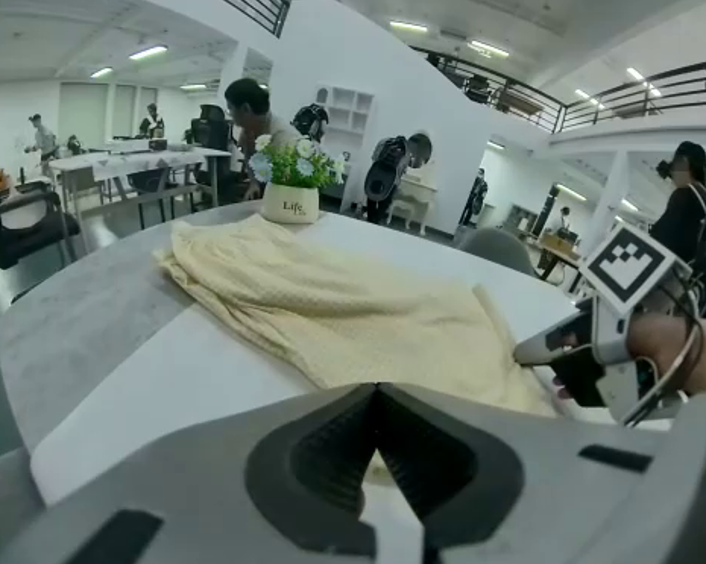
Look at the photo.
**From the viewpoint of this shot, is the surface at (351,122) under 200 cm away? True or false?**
false

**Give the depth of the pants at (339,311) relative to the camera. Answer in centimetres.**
24.4 cm

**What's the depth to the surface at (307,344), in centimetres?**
20.4 cm

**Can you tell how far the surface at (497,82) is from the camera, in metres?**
3.494 m

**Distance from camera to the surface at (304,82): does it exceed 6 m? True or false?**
false

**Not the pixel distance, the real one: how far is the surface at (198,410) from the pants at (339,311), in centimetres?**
15.5 cm

